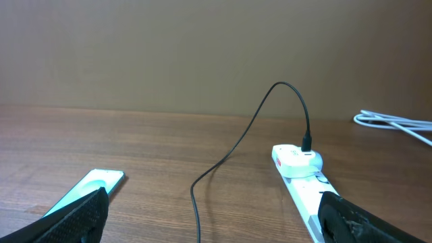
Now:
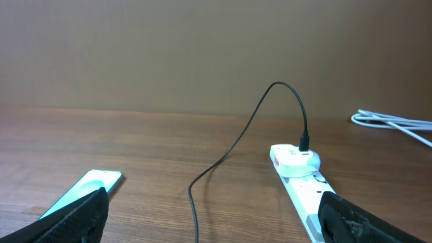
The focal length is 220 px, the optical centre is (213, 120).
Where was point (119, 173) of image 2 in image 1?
[121, 172]
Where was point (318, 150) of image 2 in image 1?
[320, 151]
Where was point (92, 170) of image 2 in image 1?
[95, 169]
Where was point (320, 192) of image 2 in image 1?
[322, 193]
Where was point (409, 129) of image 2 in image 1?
[412, 129]
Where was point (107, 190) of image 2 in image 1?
[108, 190]
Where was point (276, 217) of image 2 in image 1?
[278, 217]
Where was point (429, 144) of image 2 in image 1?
[431, 145]
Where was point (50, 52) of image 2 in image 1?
[53, 52]
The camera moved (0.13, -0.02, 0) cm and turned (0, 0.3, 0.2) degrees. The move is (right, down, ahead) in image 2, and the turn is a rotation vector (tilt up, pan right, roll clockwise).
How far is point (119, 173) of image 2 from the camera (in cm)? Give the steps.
Match in image 1: (121, 172)
Lens distortion: small
Without the rotation = (121, 172) rotated by (0, -0.3, -0.2) degrees = (120, 172)
Parallax in x = 120 − 119 = 1 px, too small to triangulate
Estimated depth ≈ 38.8 cm
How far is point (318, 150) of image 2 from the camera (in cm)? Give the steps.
Match in image 1: (320, 151)
Lens distortion: small
Without the rotation = (320, 151) rotated by (0, -0.3, -0.2) degrees = (319, 151)
Parallax in x = 319 − 318 = 1 px, too small to triangulate
Estimated depth ≈ 47.8 cm
